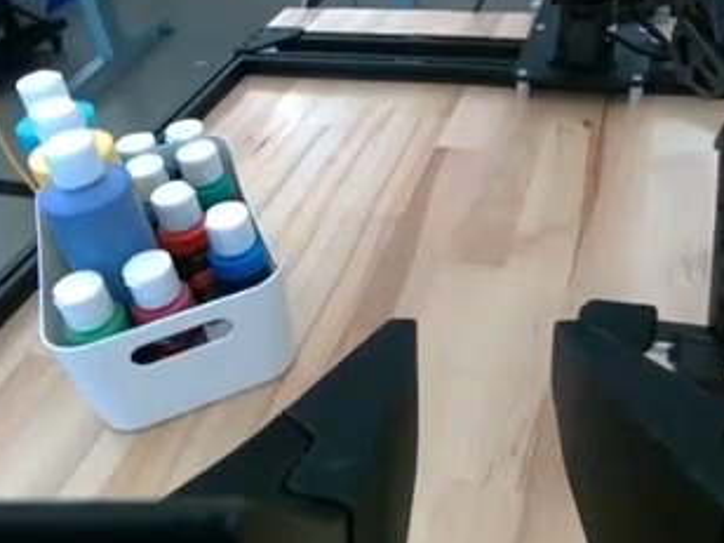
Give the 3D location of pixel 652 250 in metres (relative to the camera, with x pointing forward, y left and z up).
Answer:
(0.531, -0.208, 0.015)

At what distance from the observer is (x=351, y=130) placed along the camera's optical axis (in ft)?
2.357

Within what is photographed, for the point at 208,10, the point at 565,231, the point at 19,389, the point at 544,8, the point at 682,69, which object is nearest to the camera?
the point at 682,69

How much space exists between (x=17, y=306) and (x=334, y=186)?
259 millimetres

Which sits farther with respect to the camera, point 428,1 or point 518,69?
point 428,1

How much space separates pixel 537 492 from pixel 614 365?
1.107ft

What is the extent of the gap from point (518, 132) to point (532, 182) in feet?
0.264

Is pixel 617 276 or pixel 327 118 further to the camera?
pixel 327 118

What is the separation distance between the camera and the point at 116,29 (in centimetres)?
300.4

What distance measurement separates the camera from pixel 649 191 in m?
0.584

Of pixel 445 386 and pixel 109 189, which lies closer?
pixel 109 189

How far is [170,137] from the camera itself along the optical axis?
1.757 feet

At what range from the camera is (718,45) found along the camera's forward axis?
36.9cm

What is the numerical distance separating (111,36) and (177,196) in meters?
2.790

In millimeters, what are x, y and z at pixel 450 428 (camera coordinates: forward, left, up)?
(441, -52, -90)

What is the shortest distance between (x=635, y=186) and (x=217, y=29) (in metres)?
2.906

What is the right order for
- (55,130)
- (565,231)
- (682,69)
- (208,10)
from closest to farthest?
1. (682,69)
2. (55,130)
3. (565,231)
4. (208,10)

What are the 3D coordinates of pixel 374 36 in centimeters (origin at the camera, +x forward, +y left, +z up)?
(82.9, -1.5, 26.0)

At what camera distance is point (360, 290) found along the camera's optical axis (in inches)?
21.42

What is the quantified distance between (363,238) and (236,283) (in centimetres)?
14.8

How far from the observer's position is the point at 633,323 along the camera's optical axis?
37.8cm

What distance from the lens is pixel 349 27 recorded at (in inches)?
35.44

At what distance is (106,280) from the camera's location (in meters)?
0.438
